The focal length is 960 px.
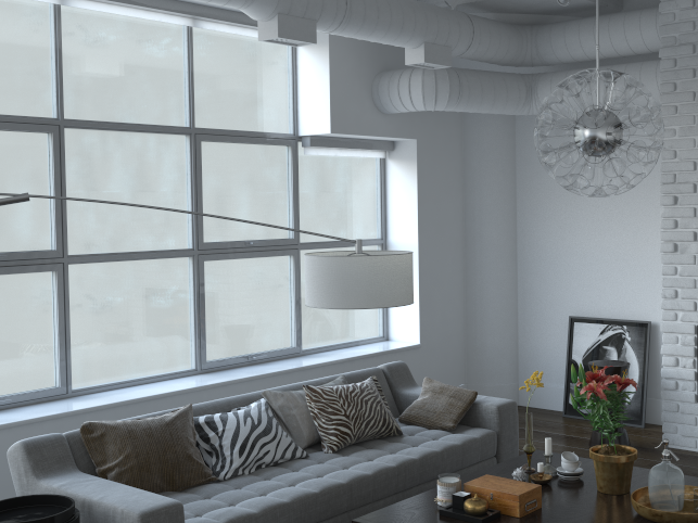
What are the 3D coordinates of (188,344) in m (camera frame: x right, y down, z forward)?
(-4.01, 2.08, 24.65)

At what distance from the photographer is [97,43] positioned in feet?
75.3

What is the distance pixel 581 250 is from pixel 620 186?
3388 millimetres

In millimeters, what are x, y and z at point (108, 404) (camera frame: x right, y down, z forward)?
(-1311, 780, 5414)

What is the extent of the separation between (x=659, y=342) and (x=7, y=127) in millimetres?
4630

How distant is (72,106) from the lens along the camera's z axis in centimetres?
2239

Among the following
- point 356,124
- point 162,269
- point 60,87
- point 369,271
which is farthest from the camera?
point 162,269

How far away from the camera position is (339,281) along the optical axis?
11.9 ft

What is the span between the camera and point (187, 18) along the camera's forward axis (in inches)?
240

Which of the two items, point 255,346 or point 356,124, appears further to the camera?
point 255,346

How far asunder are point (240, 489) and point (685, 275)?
3382 millimetres

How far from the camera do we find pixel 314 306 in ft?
12.2

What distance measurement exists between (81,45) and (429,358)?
59.2 feet

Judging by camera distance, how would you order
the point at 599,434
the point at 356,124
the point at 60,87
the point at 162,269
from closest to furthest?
the point at 60,87, the point at 599,434, the point at 356,124, the point at 162,269

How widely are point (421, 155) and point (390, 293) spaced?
3.84 m

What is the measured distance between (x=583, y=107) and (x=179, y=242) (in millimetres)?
21884

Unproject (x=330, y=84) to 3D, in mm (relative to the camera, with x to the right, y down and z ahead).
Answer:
(-124, -1219, 6618)

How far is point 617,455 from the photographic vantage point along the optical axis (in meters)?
4.06

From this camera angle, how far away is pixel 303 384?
539cm

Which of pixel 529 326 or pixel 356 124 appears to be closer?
pixel 356 124

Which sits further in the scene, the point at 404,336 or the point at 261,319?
the point at 261,319

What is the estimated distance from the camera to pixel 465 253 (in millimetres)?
7786

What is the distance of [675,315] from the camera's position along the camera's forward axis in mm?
6257
